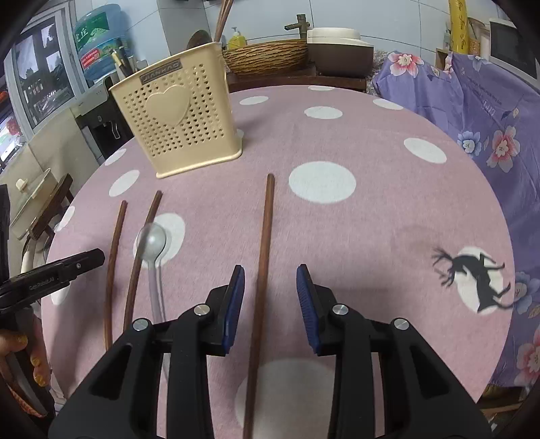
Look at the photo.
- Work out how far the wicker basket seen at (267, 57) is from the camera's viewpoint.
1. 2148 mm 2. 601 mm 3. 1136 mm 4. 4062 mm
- 2
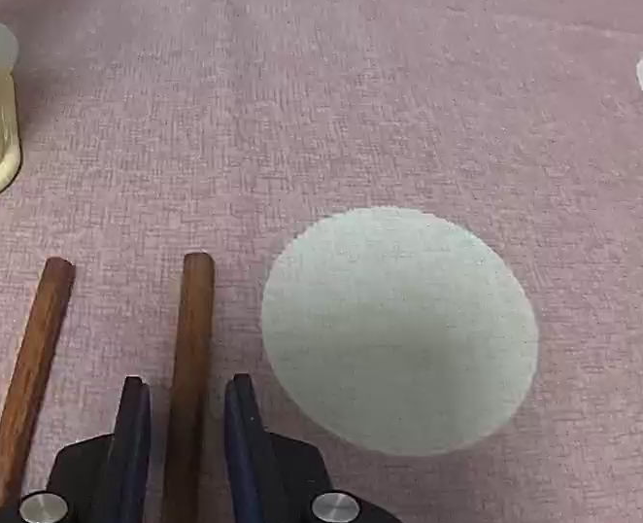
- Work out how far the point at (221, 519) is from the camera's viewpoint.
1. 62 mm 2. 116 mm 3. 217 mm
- 2
